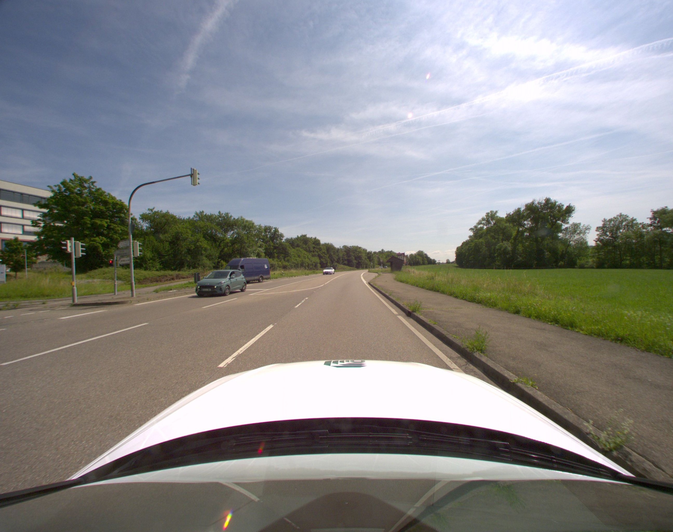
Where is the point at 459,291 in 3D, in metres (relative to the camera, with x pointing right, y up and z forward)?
(4.73, -1.06, 10.10)

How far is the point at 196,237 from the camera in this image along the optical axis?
40.9m

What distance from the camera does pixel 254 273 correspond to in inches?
1081

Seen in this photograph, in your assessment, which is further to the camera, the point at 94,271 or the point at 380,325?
the point at 94,271

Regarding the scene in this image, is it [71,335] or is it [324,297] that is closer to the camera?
[71,335]

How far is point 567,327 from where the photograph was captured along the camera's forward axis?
500cm

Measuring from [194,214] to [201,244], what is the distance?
40.0 ft

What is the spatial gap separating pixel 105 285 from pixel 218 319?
24.7 metres

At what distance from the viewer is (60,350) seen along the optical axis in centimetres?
491

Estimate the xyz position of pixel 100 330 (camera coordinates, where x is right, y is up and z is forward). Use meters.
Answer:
(-6.16, -1.67, 6.44)

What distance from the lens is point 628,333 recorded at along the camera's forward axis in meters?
4.10

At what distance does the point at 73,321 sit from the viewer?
26.2ft

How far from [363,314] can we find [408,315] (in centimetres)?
137

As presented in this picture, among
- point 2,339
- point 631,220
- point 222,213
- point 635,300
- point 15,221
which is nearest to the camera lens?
point 2,339

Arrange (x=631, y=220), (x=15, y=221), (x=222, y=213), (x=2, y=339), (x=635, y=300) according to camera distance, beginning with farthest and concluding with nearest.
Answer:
(x=631, y=220), (x=15, y=221), (x=222, y=213), (x=635, y=300), (x=2, y=339)

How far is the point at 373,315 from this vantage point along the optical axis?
7.74 metres

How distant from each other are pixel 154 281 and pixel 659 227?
355ft

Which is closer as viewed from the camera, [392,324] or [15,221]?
[392,324]

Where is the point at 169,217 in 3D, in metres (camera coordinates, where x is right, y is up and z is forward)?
(-25.83, 6.96, 37.80)

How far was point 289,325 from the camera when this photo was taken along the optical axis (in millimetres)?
6828

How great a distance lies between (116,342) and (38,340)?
2.10 metres

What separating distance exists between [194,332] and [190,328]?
0.59 meters

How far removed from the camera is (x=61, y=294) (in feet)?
67.6
